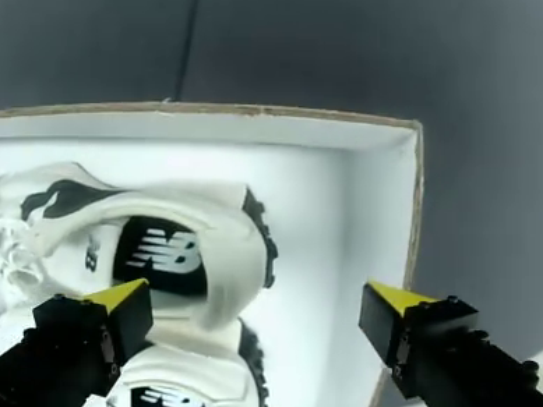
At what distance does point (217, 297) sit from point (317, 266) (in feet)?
0.385

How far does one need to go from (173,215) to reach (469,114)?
0.292 metres

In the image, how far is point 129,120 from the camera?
0.141 meters

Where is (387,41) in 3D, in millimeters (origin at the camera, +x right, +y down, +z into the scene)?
(111, -149, 231)

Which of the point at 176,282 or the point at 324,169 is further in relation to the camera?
the point at 324,169

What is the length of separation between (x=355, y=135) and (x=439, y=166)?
14.4cm

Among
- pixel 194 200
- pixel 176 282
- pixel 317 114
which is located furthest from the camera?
pixel 176 282

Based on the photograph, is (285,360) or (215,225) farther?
(285,360)

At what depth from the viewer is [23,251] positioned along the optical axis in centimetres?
13.9

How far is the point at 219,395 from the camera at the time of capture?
16.7cm

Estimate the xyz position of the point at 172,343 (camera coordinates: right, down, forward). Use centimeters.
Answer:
(-7.3, 10.8, 19.7)

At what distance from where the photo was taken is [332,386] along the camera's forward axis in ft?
0.760

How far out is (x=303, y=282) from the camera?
0.245 metres

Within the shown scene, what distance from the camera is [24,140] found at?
210 millimetres

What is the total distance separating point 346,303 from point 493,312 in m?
0.239

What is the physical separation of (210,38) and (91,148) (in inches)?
5.56

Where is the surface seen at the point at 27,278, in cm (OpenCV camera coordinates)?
(-15.8, 5.4, 14.0)

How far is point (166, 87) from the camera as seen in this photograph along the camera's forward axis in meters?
0.220

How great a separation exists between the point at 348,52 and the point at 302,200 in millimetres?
137

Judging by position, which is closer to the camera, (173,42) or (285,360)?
(173,42)

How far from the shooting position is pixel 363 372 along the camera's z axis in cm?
17.8

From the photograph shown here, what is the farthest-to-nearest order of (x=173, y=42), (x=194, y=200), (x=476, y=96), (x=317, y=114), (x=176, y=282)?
1. (x=476, y=96)
2. (x=173, y=42)
3. (x=176, y=282)
4. (x=194, y=200)
5. (x=317, y=114)

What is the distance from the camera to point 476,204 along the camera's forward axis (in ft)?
0.848
